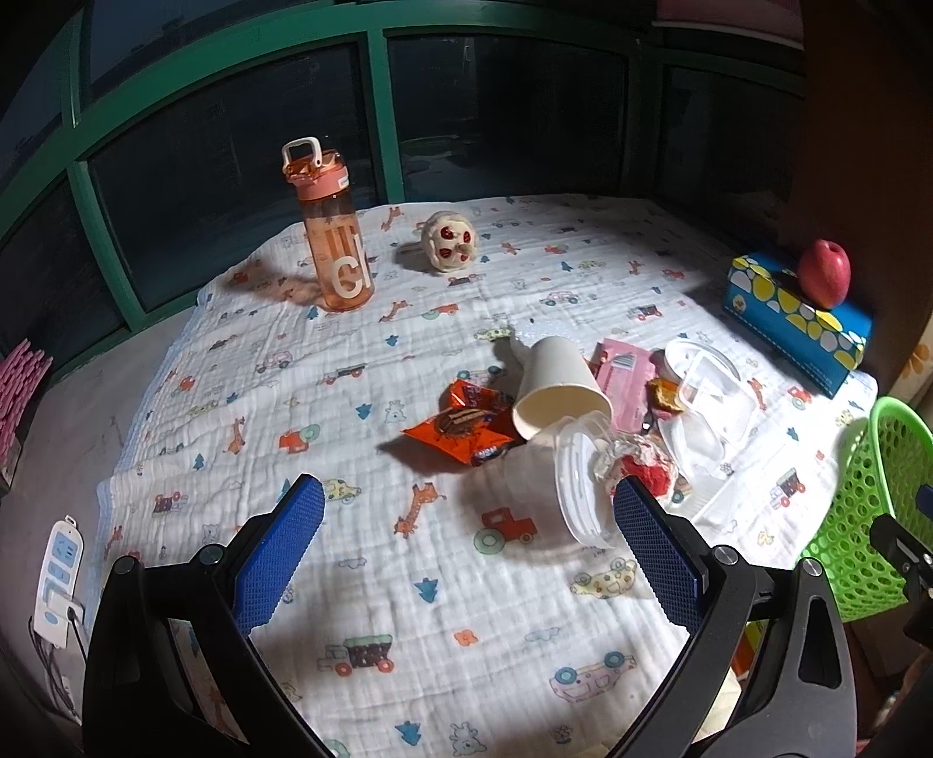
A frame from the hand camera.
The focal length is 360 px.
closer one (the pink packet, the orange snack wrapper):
The orange snack wrapper
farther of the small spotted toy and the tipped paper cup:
The small spotted toy
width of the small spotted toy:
81 mm
